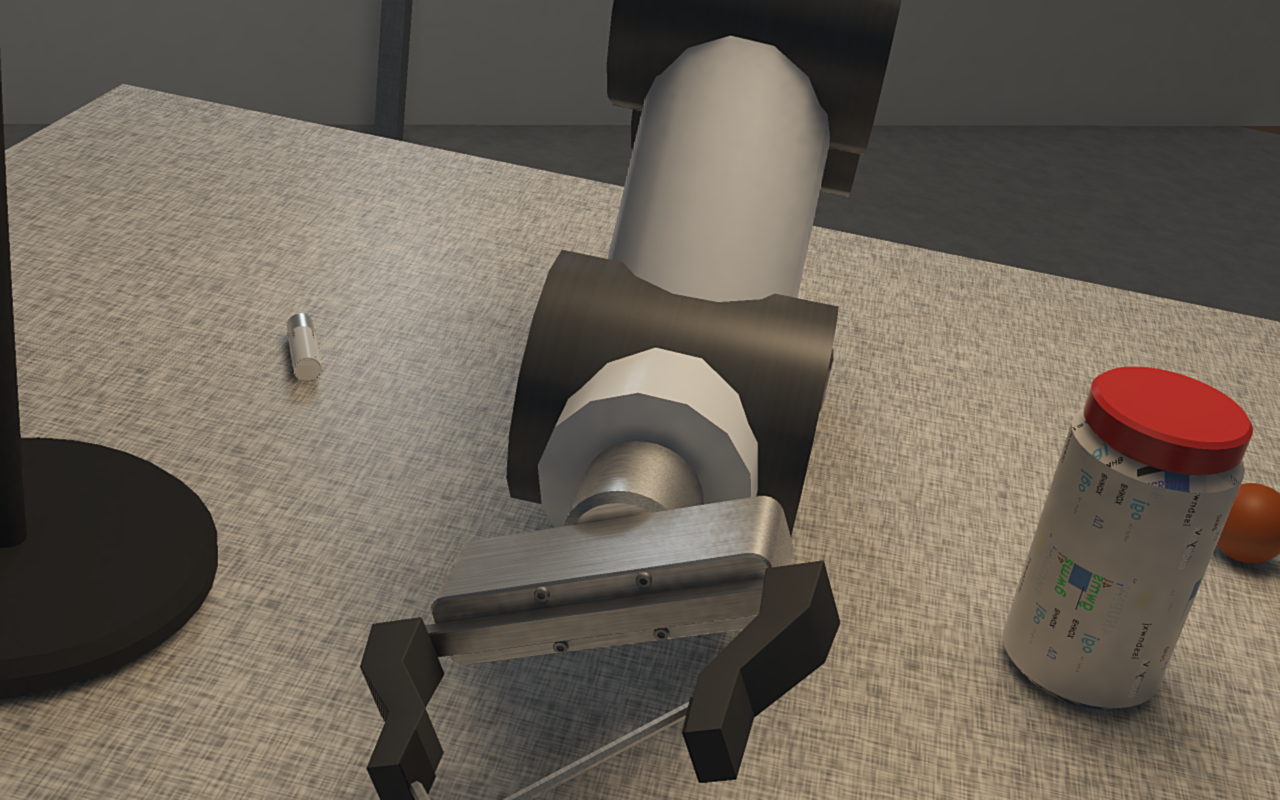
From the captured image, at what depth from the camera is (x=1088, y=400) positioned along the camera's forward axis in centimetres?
59.8

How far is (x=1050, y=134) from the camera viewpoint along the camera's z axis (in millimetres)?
4576

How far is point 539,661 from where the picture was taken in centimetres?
60.8

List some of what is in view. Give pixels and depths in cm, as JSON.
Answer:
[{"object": "battery", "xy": [303, 347], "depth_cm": 77.7}, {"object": "ball", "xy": [1252, 525], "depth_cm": 73.0}]

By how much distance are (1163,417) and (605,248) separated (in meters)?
0.470

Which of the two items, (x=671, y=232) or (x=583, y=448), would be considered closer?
(x=583, y=448)

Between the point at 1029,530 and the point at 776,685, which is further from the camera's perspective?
the point at 1029,530

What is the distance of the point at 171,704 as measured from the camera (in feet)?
1.825

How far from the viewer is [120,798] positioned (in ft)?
1.684

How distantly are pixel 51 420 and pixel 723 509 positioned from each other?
0.382 meters

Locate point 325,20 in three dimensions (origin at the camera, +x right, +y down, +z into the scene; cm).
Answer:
(-76.0, -91.7, 362.6)

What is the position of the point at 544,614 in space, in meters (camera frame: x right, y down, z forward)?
(-0.030, 0.067, 0.472)

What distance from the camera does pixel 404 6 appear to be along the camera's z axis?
3265 mm

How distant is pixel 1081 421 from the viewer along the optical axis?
60.5 cm

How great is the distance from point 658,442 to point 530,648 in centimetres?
8.9

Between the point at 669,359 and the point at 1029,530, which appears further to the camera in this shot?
the point at 1029,530

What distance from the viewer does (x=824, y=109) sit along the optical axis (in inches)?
23.84

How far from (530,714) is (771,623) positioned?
0.185 metres
